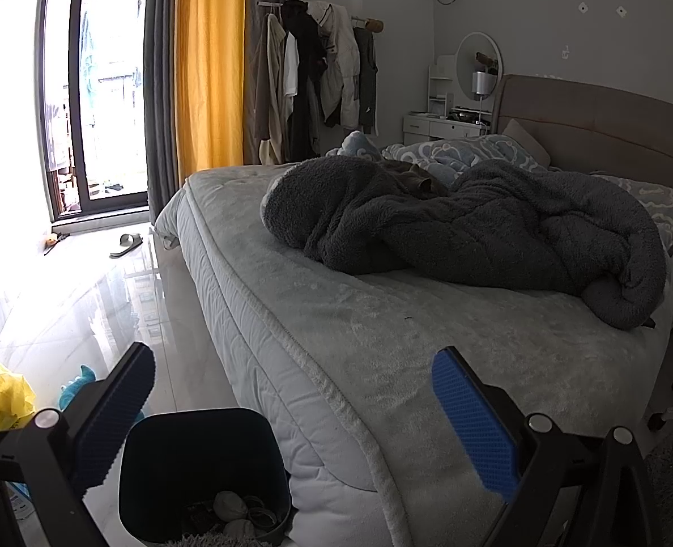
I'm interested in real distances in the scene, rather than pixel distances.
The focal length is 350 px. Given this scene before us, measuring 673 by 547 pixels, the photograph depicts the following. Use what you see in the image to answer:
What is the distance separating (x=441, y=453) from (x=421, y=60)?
3.009m

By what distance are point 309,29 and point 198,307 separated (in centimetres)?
162.9

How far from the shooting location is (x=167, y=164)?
5.824ft

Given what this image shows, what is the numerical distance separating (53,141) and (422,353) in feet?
8.079

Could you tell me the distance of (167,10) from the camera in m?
1.356

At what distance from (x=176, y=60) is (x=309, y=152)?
98.8cm

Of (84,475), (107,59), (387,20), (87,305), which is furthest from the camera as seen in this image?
(387,20)

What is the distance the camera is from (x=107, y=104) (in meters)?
1.738

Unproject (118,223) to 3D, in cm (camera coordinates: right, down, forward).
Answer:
(-139.0, -30.6, 190.6)

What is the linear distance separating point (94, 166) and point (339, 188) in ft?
7.096

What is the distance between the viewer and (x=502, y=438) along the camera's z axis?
0.078 metres

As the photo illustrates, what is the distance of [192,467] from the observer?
51.1 cm

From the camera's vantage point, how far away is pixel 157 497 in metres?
0.437

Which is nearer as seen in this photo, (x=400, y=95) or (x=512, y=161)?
(x=512, y=161)

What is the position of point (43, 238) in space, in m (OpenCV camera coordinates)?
(-1.751, -0.179, 1.543)

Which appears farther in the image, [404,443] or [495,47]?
[495,47]

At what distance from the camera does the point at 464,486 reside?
0.234 m

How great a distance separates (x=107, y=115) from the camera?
1.773 meters

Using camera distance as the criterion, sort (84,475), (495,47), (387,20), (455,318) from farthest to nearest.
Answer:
1. (387,20)
2. (495,47)
3. (455,318)
4. (84,475)

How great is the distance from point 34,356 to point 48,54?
196.1 centimetres

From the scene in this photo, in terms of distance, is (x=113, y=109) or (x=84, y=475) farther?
(x=113, y=109)

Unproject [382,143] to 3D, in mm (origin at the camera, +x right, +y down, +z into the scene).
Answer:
(389, -1027, 2644)

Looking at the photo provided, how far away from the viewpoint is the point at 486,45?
6.787 feet
